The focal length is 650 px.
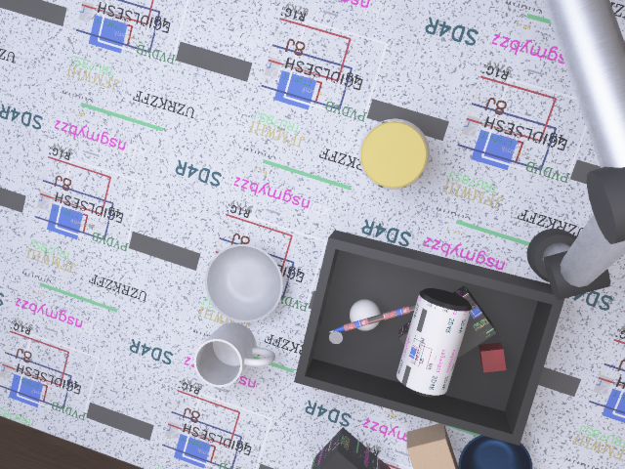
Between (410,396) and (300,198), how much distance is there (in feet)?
1.007

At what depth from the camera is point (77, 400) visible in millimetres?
1000

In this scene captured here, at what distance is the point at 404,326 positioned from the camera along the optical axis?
89.5 cm

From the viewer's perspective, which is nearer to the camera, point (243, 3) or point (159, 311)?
point (243, 3)

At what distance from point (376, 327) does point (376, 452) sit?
187 millimetres

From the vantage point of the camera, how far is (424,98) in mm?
863

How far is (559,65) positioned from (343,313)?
0.432 m

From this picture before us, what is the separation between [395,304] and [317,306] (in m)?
0.123

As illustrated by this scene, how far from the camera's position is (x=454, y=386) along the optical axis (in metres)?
0.909

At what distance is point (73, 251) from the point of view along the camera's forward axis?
966 mm

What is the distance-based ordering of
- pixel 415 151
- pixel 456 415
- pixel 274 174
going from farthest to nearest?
pixel 274 174 → pixel 456 415 → pixel 415 151

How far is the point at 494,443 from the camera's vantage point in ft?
2.987

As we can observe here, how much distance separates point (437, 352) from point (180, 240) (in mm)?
396

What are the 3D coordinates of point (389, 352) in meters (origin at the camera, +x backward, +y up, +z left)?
(-0.915, -0.165, -0.107)

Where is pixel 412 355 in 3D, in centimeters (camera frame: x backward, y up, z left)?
(-80.4, -14.9, -12.3)

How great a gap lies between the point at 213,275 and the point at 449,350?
0.341 metres

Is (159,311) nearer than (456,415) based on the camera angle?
No

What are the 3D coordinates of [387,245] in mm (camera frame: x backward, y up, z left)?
(-874, -15, -100)

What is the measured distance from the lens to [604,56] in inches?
17.06

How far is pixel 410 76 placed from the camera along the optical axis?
0.861 metres

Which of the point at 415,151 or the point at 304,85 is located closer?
the point at 415,151

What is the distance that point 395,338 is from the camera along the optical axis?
2.990ft

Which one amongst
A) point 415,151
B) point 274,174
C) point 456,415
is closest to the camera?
point 415,151
